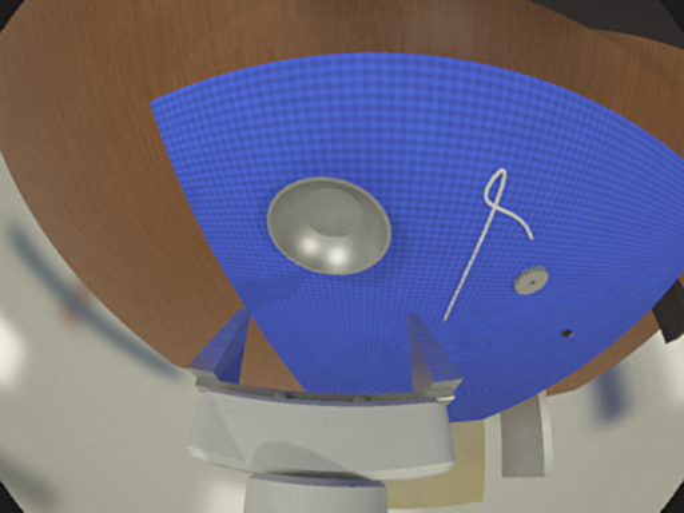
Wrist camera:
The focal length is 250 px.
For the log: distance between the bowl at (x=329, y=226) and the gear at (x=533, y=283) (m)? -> Roughly 0.276m.
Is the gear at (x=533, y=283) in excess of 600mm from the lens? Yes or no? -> No.
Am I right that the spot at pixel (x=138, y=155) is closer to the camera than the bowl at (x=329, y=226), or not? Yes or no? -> No.
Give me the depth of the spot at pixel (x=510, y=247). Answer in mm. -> The depth is 244mm.
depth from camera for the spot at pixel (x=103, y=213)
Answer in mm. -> Looks like 1257mm.
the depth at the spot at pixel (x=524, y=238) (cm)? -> It's roughly 23.1cm from the lens.
